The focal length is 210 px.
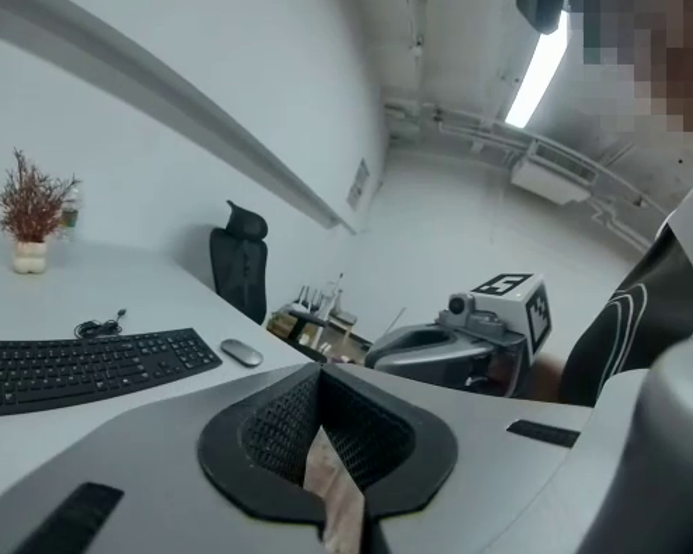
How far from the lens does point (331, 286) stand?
2.789 metres

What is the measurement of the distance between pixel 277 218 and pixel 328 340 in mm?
1322

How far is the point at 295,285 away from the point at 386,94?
2.510 meters

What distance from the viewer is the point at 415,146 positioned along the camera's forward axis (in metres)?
2.887

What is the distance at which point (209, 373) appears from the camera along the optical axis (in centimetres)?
33.8

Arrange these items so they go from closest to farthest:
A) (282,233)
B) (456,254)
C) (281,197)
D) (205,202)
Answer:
(205,202), (281,197), (282,233), (456,254)

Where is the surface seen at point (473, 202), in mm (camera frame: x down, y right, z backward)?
(-1003, 1795, -2694)

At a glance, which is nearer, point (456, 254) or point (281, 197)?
point (281, 197)

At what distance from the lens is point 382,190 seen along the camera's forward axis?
304.3 cm

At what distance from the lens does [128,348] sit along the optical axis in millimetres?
243

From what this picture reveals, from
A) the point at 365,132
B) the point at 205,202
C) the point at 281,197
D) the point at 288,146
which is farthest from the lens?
the point at 365,132

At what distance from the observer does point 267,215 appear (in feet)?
4.641

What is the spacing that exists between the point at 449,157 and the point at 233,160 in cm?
307.2

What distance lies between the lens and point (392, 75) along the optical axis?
5.660 ft

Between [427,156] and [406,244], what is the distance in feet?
4.703

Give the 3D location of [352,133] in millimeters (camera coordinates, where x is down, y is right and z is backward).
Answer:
(-1364, 93, -1784)

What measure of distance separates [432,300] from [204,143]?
2861 mm

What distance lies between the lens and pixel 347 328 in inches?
93.96

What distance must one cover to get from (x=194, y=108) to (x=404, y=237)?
2.723 metres

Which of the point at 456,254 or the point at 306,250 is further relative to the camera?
the point at 456,254

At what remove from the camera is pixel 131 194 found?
0.566 m

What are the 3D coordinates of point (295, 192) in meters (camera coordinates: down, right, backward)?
(-0.688, -0.406, -1.604)

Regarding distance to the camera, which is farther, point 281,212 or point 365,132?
point 365,132
